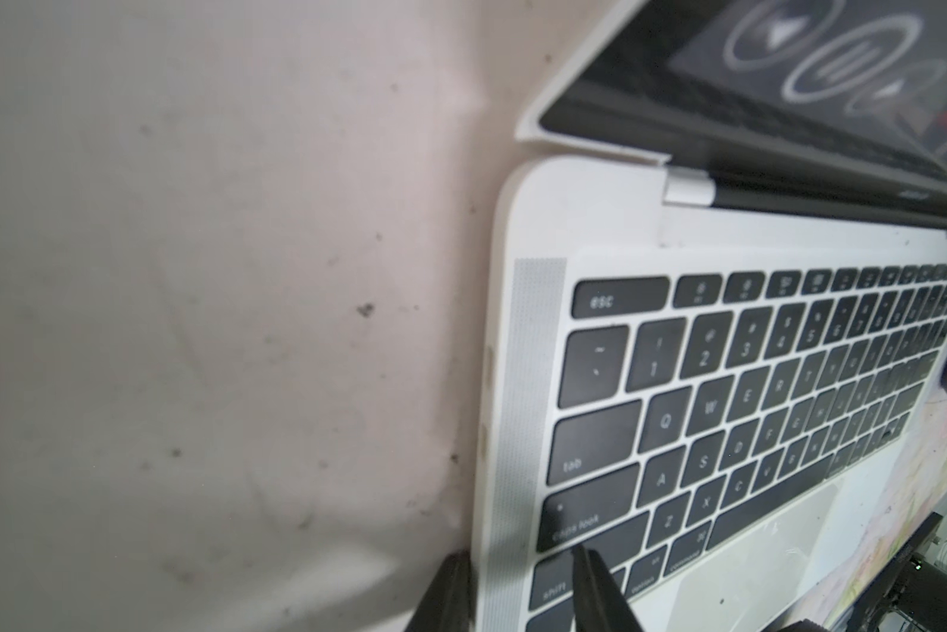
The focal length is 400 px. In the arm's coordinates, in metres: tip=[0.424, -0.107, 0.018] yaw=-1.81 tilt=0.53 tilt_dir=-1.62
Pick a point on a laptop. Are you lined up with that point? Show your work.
Laptop: at (740, 266)
Spot straight below the gripper: (521, 574)
Offset right in the image ≈ 0.056 m
Offset up in the image ≈ 0.064 m
Image right, in the arm's axes = (cos(yaw), sin(yaw)) = (cos(-1.81), sin(-1.81)) = (-0.237, -0.972)
Image up, in the arm's axes = (-sin(yaw), cos(yaw)) = (0.972, -0.237)
Move = offset right × image right + offset up × image up = 0.056 × (-0.237, -0.972) + 0.064 × (0.972, -0.237) = (0.049, -0.070) m
Goal = tip + move = (0.424, -0.107) + (0.049, -0.070) = (0.473, -0.177) m
Length of the move = √(0.049² + (-0.070)²) = 0.085 m
Lined up (within 0.02 m)? 0.085 ≥ 0.02, so no
